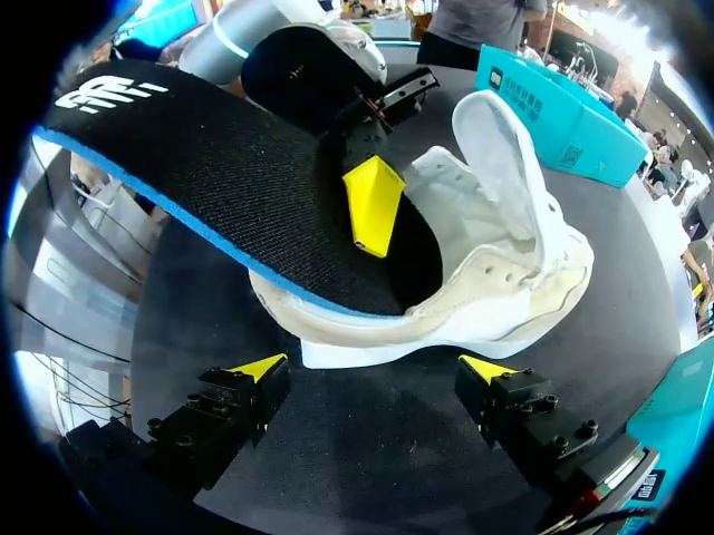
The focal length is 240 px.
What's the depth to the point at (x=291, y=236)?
66 mm
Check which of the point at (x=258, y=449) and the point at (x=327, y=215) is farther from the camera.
The point at (x=258, y=449)
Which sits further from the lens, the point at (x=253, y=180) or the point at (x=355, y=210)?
The point at (x=355, y=210)
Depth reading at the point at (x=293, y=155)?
75 mm
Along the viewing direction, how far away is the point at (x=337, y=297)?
77 mm
